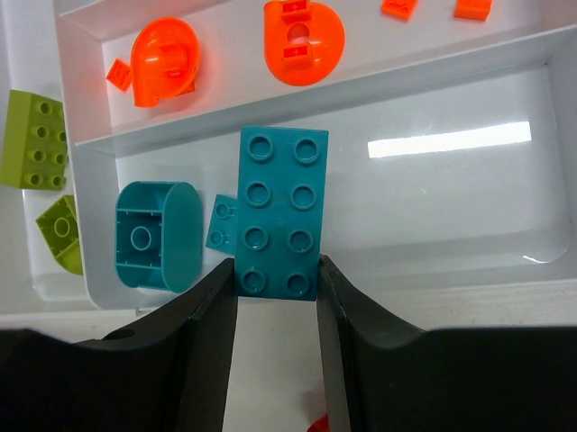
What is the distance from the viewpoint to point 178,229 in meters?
0.195

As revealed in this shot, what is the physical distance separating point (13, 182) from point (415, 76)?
0.834 feet

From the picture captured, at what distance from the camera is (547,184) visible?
0.564ft

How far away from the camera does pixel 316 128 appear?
0.204 meters

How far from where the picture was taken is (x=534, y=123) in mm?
173

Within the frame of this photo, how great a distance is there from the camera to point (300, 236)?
127mm

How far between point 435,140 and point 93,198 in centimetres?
20.3

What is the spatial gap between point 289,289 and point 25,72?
281 mm

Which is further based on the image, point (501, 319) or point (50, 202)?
point (50, 202)

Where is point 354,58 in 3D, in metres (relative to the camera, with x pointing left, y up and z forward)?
(-0.036, 0.089, 0.196)

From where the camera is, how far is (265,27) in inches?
8.14

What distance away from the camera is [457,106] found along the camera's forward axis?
18.3 centimetres

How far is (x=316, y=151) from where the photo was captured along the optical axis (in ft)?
0.399

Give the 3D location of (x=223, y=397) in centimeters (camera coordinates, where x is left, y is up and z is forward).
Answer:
(2.0, -5.5, 10.8)

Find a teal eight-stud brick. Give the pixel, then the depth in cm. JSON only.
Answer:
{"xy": [279, 202], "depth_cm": 12.5}

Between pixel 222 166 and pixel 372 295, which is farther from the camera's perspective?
pixel 222 166

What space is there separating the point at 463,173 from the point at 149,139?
0.182 meters

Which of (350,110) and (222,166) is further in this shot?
(222,166)
